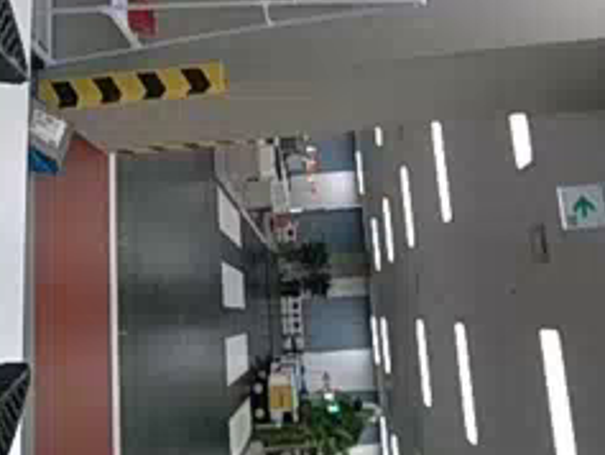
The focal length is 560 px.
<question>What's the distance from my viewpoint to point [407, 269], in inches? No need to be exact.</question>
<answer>371 in</answer>
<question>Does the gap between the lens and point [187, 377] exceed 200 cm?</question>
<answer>yes</answer>
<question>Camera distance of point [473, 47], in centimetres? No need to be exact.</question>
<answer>220 cm</answer>
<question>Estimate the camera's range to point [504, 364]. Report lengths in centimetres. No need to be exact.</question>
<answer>507 cm</answer>
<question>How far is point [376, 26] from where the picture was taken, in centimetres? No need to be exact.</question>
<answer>223 cm</answer>
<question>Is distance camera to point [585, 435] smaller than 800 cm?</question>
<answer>yes</answer>
